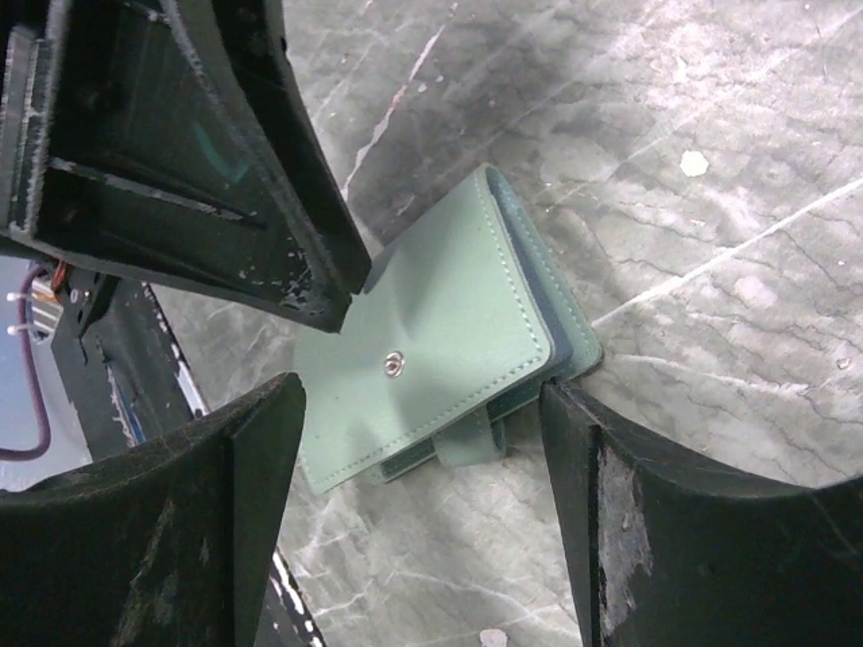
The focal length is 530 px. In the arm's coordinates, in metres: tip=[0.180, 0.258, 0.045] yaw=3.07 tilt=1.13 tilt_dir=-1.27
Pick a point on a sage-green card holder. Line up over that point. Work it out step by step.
Sage-green card holder: at (465, 317)
Where the gripper would land: (445, 379)
Error right in the picture ≈ 0.007 m
Error up in the picture ≈ 0.019 m
Picture right, in the arm's axes = (cos(yaw), sin(yaw)) = (cos(3.07), sin(3.07)) = (-0.997, 0.072)
Picture up, in the arm's axes = (-sin(yaw), cos(yaw)) = (-0.072, -0.997)
Move = error right × picture right + error up × picture up = 0.007 × (-0.997, 0.072) + 0.019 × (-0.072, -0.997) = (-0.008, -0.018) m
Target = tip + move = (0.180, 0.258) + (-0.008, -0.018) = (0.172, 0.240) m
Length of the move = √((-0.008)² + (-0.018)²) = 0.01970 m
Lined up before the move (within 0.02 m)? 0.01970 < 0.02, so yes
